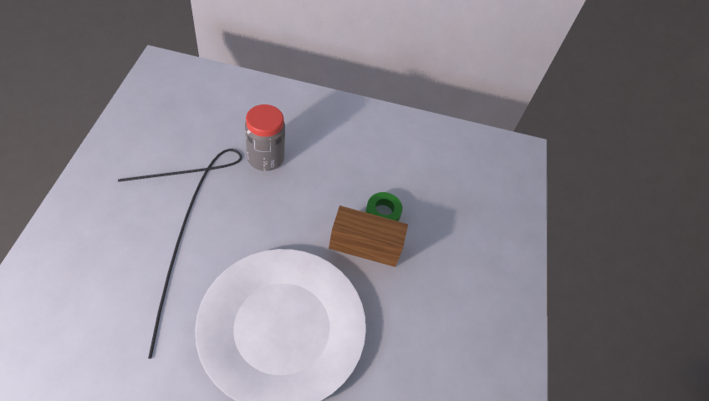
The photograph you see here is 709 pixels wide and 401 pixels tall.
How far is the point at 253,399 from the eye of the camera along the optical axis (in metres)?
0.687

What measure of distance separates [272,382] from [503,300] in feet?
1.219

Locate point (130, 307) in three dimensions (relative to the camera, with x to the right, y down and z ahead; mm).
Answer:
(-316, 151, 752)

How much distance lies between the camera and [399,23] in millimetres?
1167

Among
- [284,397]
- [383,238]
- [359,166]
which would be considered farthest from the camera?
[359,166]

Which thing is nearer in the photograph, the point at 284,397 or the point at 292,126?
the point at 284,397

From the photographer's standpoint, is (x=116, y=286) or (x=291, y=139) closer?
(x=116, y=286)

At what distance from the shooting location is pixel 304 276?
2.629 feet

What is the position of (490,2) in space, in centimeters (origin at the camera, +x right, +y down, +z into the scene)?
(27.5, -40.2, 108.2)

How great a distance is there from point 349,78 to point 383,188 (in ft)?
1.619

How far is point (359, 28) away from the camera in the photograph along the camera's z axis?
119.8 centimetres

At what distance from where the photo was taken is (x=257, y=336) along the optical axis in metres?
0.747

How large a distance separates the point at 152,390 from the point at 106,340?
3.83 inches

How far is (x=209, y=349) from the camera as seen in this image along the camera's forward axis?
71.8cm

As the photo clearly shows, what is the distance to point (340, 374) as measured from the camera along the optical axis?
719 mm

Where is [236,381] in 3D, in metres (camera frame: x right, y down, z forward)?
(-0.155, 0.237, 0.701)

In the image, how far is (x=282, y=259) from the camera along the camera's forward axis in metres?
0.806

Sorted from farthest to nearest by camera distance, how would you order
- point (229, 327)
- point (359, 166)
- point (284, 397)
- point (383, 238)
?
point (359, 166) > point (383, 238) > point (229, 327) > point (284, 397)

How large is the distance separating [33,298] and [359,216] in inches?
18.62

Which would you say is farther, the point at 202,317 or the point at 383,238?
the point at 383,238

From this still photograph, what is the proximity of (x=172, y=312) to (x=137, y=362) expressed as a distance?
3.08 inches

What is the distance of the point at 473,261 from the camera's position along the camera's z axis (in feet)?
2.827

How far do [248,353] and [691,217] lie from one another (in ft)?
6.818
